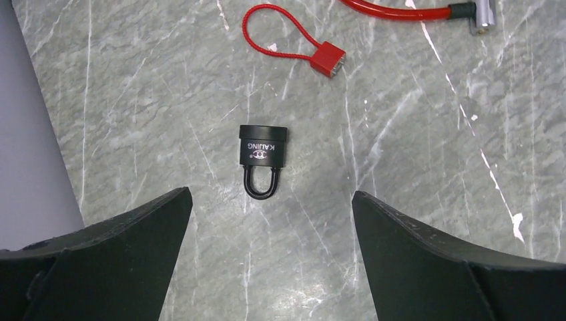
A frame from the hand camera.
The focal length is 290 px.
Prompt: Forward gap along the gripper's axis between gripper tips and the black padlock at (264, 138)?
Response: That'd be 152 millimeters.

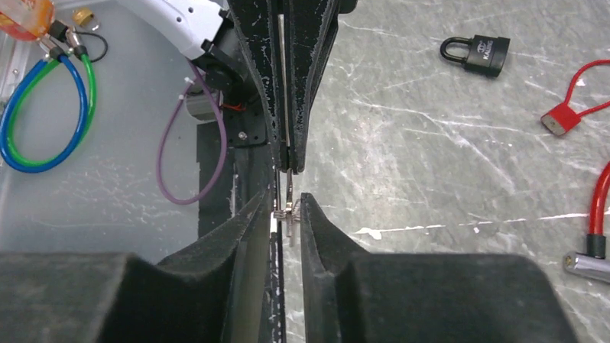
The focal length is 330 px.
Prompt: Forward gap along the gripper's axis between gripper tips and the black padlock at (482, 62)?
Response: That'd be 325 millimeters.

